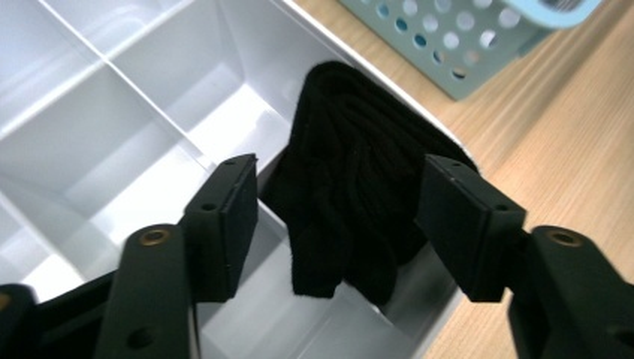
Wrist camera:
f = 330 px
Query: What is the distance between the camera and the black knitted cloth seen at (350, 150)?
[A] 4.6 in [B] 2.3 in
Result: A
Query: Compute the norm of the vector from the black knitted cloth seen at (350, 150) to the spot at (558, 71).
[A] 17.0 in [B] 8.2 in [C] 35.5 in [D] 74.0 in
Result: B
Query: So how far away from us is the spot at (558, 71) in this picture?
[A] 17.2 in [B] 9.0 in [C] 4.7 in
Result: B
Query: How much farther from the viewer is the spot at (160, 80) than the spot at (435, 331)?
[A] 8.0 in [B] 2.7 in [C] 4.7 in [D] 1.6 in
Result: B
Query: How far do you reckon the spot at (368, 223) is from the spot at (160, 80)?
[A] 5.2 in [B] 10.2 in [C] 20.3 in
Result: A
